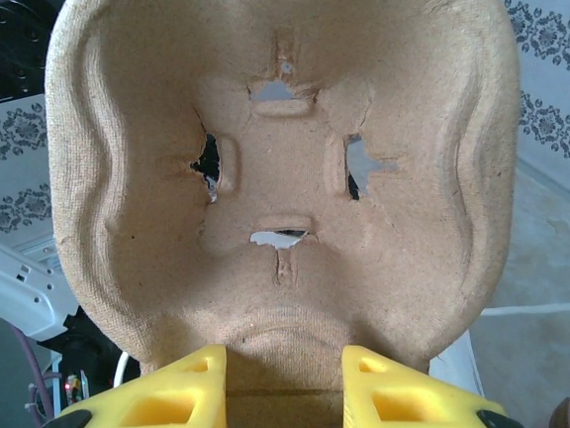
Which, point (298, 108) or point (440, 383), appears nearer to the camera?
point (440, 383)

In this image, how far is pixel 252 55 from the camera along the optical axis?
98 millimetres

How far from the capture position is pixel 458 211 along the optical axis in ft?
0.290

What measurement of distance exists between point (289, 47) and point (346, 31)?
1.4cm

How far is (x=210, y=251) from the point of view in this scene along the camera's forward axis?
11.0cm

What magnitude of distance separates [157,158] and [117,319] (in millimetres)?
39

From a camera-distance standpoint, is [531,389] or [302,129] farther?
[531,389]

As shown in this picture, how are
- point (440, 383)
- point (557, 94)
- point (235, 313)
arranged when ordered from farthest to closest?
1. point (557, 94)
2. point (235, 313)
3. point (440, 383)

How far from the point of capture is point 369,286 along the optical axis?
0.102 m

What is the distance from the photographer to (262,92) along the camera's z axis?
0.108 metres

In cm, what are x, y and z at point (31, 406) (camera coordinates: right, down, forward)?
(-32.3, 24.5, 48.3)

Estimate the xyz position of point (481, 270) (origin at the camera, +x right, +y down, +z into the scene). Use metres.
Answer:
(0.045, 0.013, 0.088)

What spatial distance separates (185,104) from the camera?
4.08 inches

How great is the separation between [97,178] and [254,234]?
4.6cm

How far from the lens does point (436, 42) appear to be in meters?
0.085

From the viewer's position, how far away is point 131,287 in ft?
0.296

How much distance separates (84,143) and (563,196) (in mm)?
769

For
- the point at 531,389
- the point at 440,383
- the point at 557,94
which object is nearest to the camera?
the point at 440,383

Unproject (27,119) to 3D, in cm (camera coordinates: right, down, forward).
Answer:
(-38.1, -14.0, 57.0)

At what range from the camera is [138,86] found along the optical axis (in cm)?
9.0

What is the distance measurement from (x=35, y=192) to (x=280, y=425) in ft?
2.317

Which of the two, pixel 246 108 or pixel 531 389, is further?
pixel 531 389

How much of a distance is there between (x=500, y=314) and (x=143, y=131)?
0.560 m
